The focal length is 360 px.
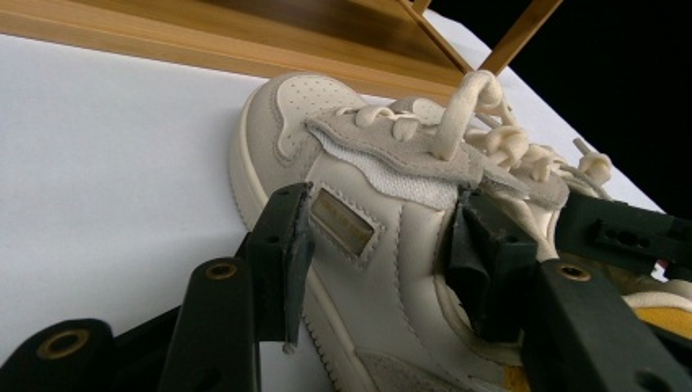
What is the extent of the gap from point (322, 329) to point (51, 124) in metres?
0.120

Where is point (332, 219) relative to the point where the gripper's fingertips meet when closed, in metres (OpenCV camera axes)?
(-0.013, -0.001, -0.016)

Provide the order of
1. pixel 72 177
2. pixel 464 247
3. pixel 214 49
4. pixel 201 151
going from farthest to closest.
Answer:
1. pixel 214 49
2. pixel 201 151
3. pixel 72 177
4. pixel 464 247

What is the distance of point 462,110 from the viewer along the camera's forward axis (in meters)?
0.093

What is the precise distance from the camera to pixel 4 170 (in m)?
0.109

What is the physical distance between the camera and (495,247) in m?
0.073

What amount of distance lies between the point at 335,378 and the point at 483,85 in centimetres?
9.1

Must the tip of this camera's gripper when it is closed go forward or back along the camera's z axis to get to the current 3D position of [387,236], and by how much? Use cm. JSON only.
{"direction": "back", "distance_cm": 2.5}

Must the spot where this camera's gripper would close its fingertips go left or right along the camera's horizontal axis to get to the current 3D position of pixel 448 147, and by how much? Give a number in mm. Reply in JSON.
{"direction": "right", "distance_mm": 17}

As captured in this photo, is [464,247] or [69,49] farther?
[69,49]

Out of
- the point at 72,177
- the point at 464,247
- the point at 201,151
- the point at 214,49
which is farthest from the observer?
the point at 214,49

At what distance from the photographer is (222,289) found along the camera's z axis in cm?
6.2

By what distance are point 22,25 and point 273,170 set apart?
12.2cm

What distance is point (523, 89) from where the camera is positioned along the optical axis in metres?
0.468

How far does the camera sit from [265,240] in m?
0.073

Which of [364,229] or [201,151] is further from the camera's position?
[201,151]

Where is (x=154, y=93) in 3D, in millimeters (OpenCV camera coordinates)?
(-86, -46, 158)

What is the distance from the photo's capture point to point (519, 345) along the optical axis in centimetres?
7.6

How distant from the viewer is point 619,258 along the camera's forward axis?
4.59 inches

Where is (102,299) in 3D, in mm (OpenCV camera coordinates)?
(-69, 29, 99)

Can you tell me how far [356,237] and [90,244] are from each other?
3.23 inches

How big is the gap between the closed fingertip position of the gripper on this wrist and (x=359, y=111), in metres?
0.035

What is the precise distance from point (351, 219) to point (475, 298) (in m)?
0.036

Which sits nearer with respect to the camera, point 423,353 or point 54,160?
point 423,353

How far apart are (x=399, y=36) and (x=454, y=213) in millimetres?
311

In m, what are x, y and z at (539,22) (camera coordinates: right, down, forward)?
(0.179, -0.162, 0.326)

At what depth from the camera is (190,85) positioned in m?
0.172
